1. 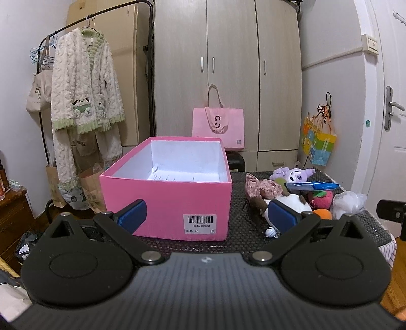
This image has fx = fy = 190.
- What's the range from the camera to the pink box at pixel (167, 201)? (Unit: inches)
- 10.3 inches.
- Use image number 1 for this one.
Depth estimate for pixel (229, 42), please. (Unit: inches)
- 42.4 inches.
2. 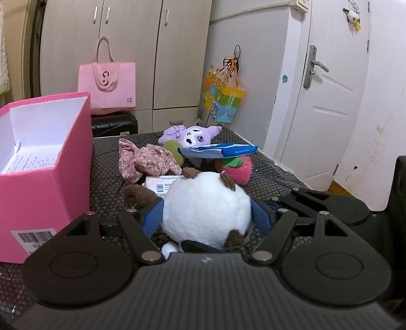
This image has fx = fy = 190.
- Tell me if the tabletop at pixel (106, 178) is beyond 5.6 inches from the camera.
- Yes.
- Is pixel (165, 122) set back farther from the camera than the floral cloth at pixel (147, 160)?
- Yes.
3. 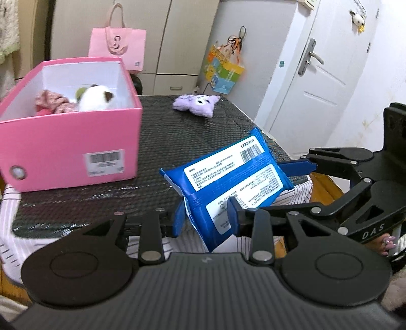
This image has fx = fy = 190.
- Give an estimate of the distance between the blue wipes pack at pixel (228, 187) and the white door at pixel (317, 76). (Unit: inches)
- 43.4 inches.
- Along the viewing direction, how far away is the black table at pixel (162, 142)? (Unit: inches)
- 13.4 inches.
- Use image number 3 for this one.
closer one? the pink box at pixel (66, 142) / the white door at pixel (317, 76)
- The pink box.
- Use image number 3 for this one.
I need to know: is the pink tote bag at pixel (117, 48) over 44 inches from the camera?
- No.
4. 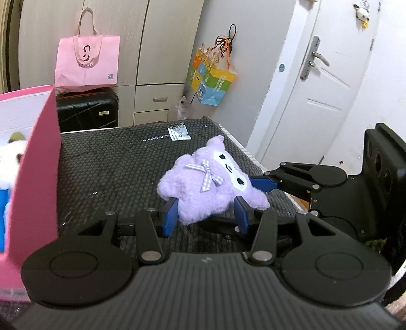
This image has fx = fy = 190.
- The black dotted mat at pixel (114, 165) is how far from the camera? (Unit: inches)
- 10.8 inches.
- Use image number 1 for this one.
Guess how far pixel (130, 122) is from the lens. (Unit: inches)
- 51.0 inches.
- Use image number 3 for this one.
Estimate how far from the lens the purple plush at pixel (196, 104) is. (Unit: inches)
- 17.1 inches.
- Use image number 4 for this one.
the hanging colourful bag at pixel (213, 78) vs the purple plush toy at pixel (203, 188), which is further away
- The hanging colourful bag.
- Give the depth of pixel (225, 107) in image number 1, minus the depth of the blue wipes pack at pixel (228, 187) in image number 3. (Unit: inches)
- 40.6 inches.
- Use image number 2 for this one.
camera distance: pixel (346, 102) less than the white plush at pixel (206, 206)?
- No.
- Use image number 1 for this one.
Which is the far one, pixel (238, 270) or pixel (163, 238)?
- Pixel (163, 238).
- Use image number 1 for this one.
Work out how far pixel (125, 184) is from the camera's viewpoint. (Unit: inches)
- 10.1 inches.
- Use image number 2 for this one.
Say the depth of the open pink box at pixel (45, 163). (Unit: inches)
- 9.9 inches.
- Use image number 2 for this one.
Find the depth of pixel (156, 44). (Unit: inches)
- 37.2 inches.
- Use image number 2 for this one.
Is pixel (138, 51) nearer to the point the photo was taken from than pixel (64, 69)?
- No.
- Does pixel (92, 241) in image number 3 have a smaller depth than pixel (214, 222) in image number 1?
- Yes.
